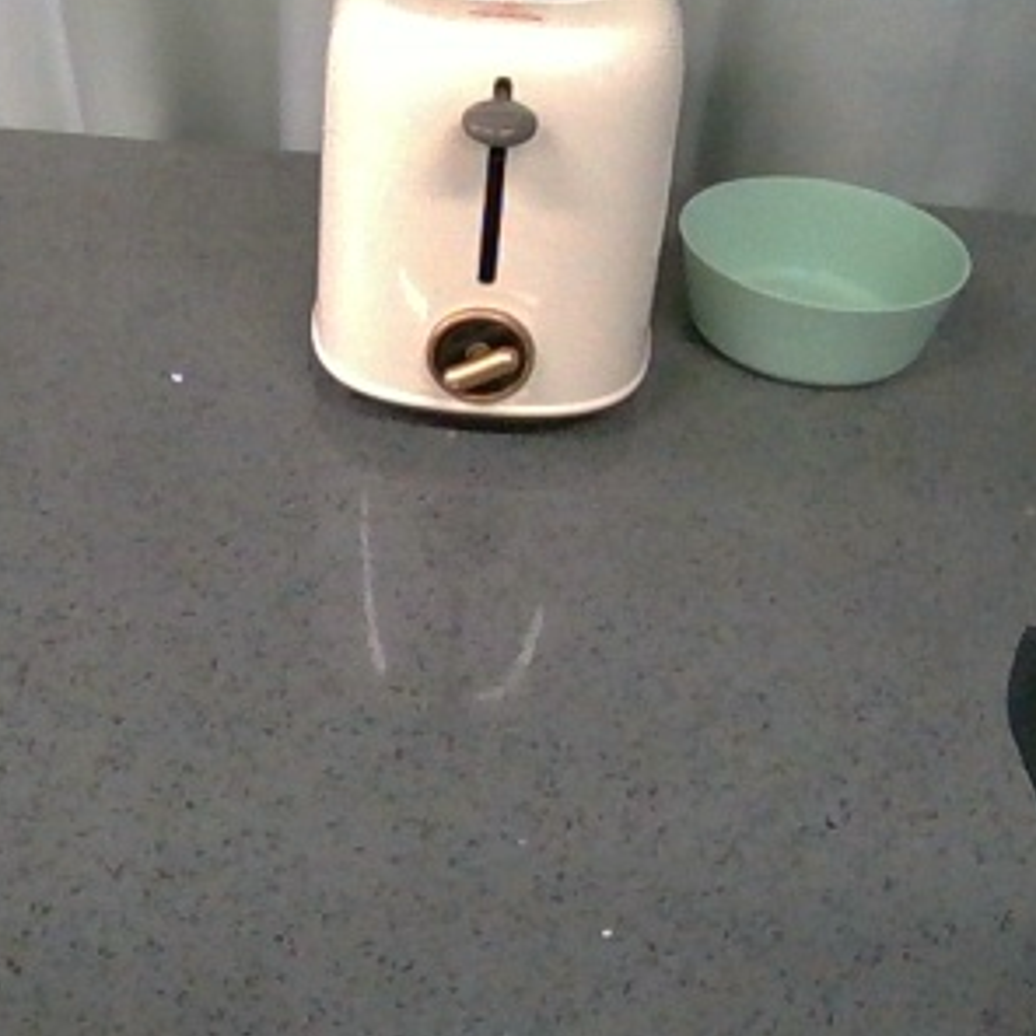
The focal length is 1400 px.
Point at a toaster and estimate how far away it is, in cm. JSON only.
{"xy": [498, 117], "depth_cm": 45.1}
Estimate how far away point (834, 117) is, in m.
0.720
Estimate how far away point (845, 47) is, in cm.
70.0
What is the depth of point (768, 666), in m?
0.439
